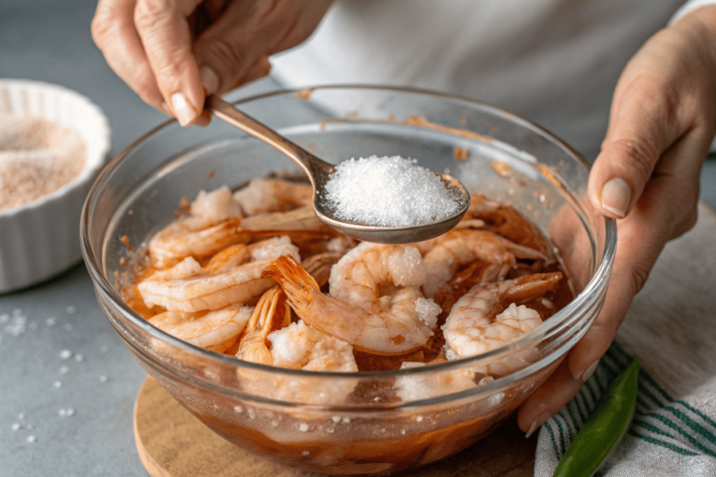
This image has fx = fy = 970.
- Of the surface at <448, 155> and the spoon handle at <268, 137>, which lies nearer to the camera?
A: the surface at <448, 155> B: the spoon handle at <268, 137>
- B
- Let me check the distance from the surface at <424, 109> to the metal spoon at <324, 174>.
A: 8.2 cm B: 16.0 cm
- A
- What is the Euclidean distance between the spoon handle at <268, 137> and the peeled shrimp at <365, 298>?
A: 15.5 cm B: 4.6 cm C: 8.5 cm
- C
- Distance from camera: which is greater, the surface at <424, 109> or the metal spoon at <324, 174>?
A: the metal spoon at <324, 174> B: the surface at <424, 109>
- B
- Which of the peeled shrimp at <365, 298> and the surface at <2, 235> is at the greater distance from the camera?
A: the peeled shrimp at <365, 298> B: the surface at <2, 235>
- B
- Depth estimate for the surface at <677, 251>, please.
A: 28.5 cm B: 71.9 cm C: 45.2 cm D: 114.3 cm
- C
